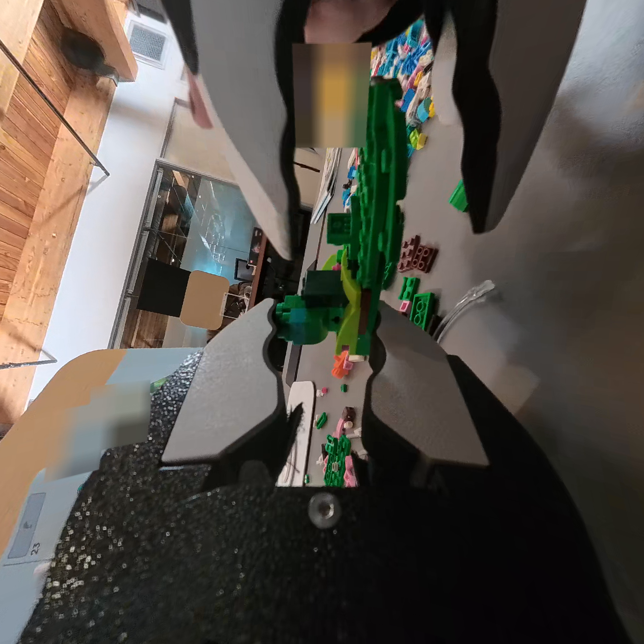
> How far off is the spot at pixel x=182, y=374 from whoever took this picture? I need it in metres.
about 0.083 m
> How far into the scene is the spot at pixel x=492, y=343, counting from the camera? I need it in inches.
about 4.6 in
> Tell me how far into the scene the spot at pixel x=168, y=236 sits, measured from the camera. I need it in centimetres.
about 372.0 cm
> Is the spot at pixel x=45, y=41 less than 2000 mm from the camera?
nope
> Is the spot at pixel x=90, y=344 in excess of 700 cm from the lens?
nope
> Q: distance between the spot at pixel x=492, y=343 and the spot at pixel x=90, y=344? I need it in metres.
about 4.340 m
